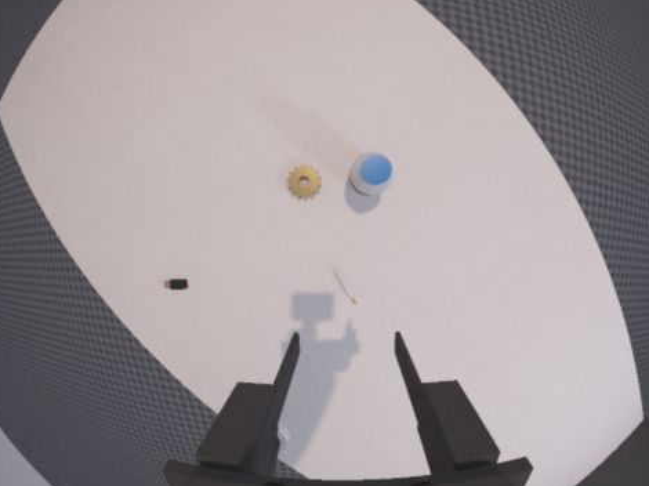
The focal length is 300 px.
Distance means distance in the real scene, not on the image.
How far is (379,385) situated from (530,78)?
1.386 m

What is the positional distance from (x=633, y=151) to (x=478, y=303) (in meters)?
1.663

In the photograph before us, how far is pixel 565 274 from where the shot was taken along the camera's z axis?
0.391m

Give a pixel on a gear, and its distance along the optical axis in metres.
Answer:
(298, 176), 0.380 metres

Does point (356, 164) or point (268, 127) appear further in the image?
point (268, 127)

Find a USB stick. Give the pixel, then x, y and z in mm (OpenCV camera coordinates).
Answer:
(176,283), at (-223, 56, 414)

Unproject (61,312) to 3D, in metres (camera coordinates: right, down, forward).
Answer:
(-1.530, 0.346, 1.254)

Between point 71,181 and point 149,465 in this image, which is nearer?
point 71,181

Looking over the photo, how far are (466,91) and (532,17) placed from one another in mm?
1316

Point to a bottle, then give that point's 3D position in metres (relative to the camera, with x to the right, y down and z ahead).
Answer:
[370, 173], at (0.043, -0.067, 0.281)

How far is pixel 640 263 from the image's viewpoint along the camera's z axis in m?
1.053

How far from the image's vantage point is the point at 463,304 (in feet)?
1.334

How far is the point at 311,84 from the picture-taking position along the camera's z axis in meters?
0.376

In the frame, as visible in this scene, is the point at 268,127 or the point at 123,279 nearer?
the point at 268,127

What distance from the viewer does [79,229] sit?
1.379ft

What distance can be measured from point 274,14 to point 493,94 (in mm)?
342

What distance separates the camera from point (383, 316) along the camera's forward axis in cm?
41.5

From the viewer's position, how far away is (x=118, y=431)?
1.357 m

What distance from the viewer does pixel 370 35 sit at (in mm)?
360

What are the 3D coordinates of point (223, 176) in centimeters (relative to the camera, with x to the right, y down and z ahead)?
(-14.0, -9.4, 39.8)
